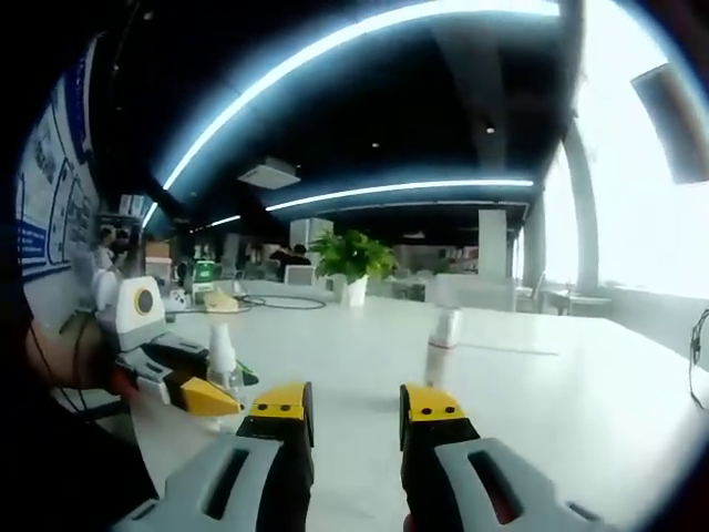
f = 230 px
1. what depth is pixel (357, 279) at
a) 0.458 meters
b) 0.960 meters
b
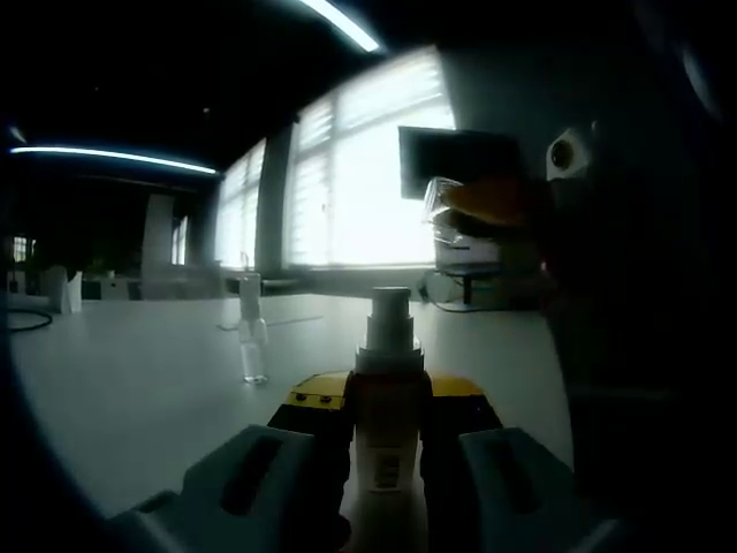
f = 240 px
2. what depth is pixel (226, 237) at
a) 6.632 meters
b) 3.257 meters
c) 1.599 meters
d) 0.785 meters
b
